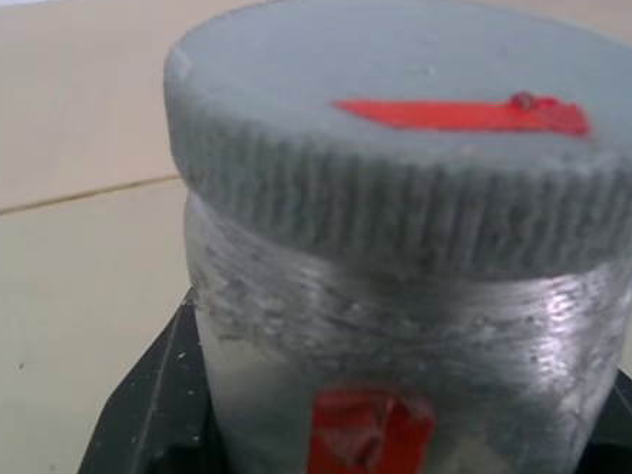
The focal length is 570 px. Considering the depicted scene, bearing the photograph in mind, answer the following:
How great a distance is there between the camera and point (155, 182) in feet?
0.85

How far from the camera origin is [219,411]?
0.06 meters

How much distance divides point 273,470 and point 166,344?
0.90 inches

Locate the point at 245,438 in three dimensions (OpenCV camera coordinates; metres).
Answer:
(-0.007, 0.021, 0.059)

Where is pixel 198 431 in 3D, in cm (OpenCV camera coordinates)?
(-1.3, 2.1, 6.0)

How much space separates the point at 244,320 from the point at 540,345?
0.03 m

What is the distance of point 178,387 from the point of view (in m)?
0.07

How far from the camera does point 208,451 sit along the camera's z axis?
6.1cm

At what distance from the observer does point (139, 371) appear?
0.07 m

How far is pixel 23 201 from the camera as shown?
247mm

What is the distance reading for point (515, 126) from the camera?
5.2 centimetres

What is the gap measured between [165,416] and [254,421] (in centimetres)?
1.1

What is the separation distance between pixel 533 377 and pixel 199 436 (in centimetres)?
3.5

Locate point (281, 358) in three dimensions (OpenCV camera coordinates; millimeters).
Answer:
(-3, 12, 55)

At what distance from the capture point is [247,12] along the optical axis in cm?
6.6

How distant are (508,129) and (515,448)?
1.23 inches

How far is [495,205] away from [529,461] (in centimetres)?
2.8

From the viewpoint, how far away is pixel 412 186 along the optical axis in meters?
0.05
